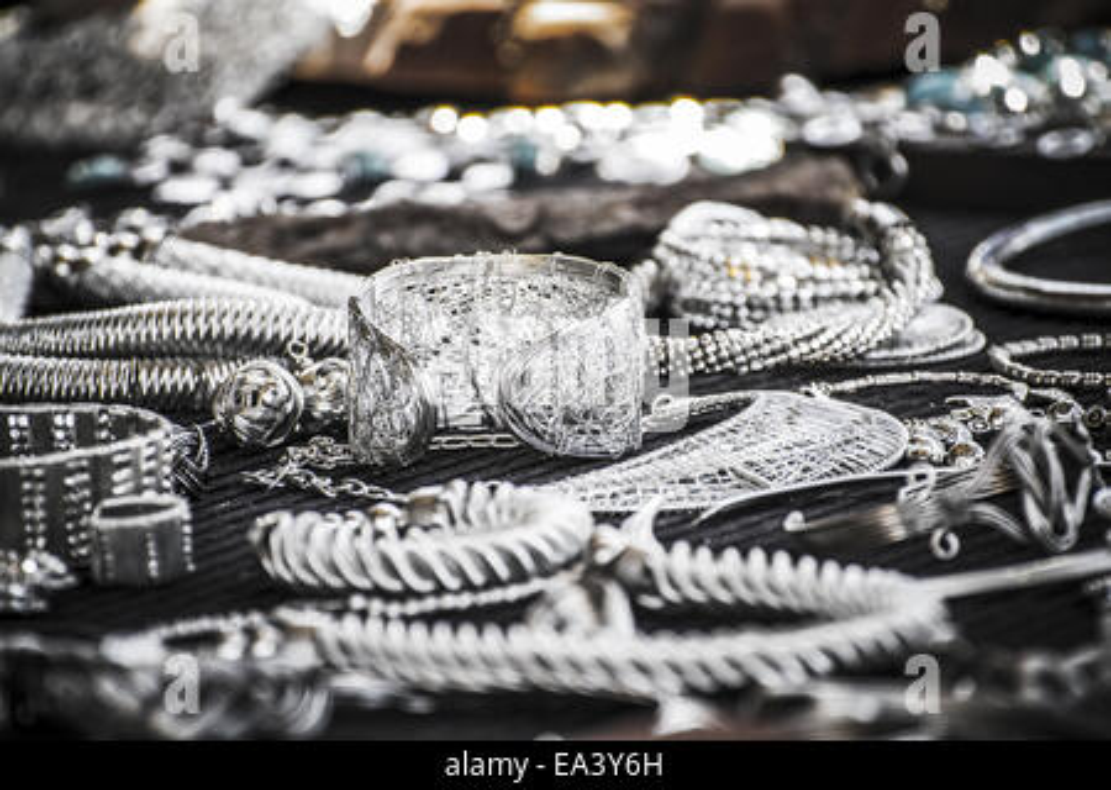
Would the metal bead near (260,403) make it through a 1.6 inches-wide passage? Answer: yes
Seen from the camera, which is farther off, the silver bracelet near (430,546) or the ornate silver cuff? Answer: the ornate silver cuff
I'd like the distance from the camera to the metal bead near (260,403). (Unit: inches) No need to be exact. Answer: about 22 inches
